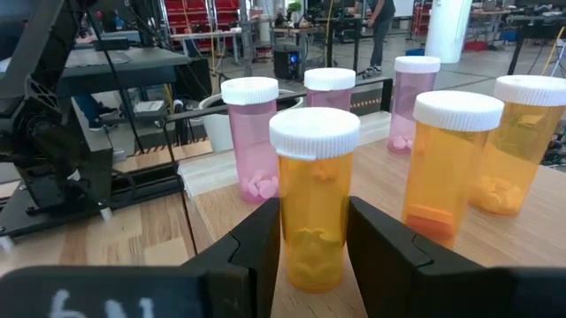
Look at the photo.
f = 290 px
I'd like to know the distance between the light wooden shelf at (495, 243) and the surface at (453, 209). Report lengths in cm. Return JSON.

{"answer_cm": 2.9}

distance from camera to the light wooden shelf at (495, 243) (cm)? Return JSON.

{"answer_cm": 12.1}

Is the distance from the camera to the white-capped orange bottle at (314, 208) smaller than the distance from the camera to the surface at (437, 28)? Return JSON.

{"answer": true}

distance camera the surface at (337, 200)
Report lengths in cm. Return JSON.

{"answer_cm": 9.1}

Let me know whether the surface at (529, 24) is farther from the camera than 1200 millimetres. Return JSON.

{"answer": true}

